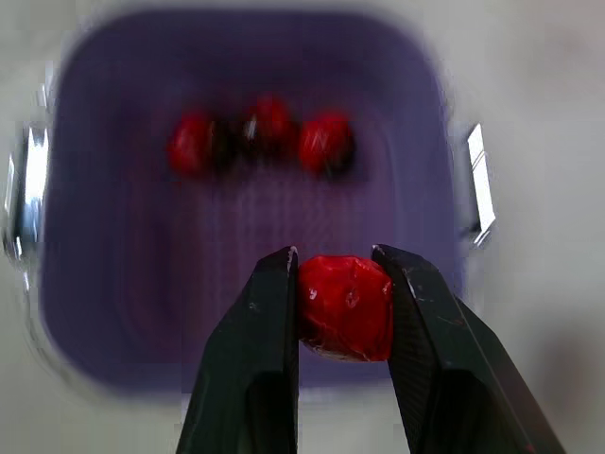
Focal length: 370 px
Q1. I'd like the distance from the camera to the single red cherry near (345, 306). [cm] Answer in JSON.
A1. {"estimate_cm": 7.6}

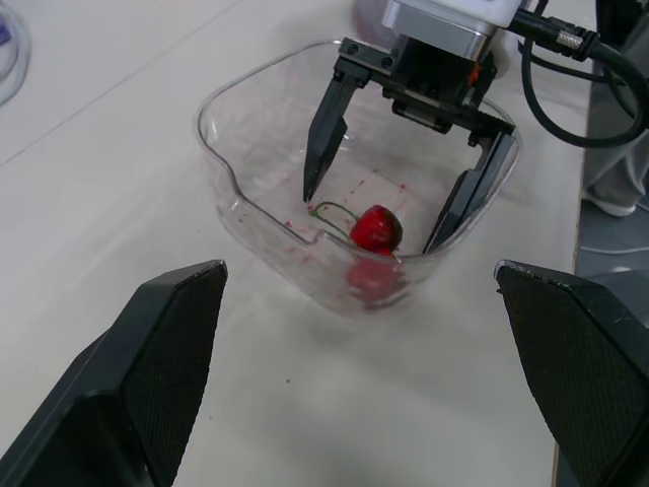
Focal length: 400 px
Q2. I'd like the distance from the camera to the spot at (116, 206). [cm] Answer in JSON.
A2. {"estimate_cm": 26.4}

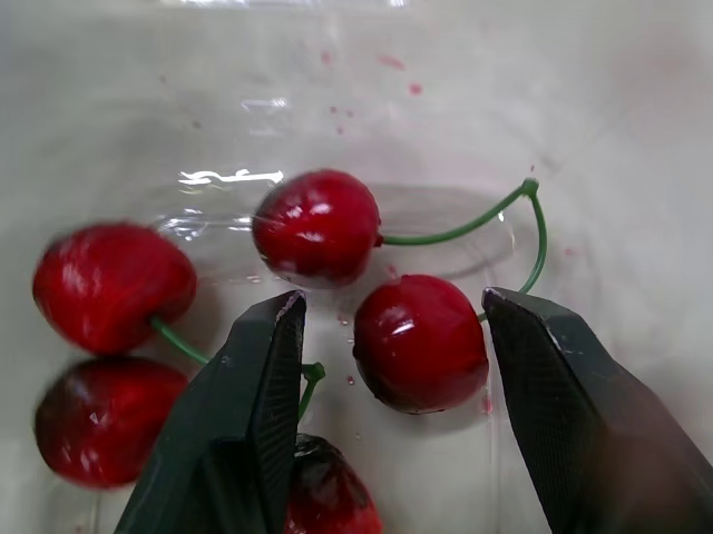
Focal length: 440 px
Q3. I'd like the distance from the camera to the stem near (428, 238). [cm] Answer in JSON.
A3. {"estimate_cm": 11.8}

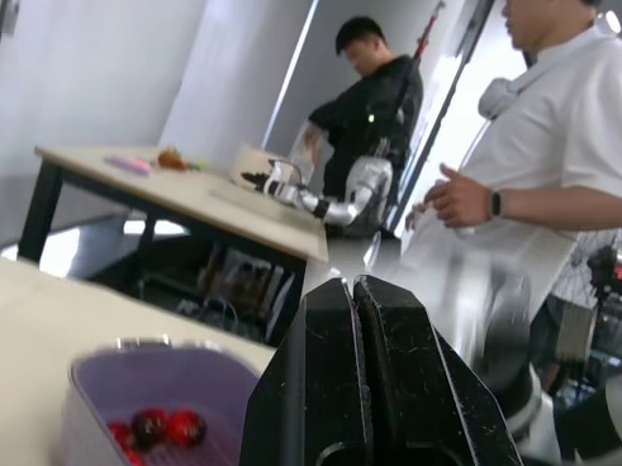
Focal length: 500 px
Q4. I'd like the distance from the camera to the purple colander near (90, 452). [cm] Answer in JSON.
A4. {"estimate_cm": 29.4}

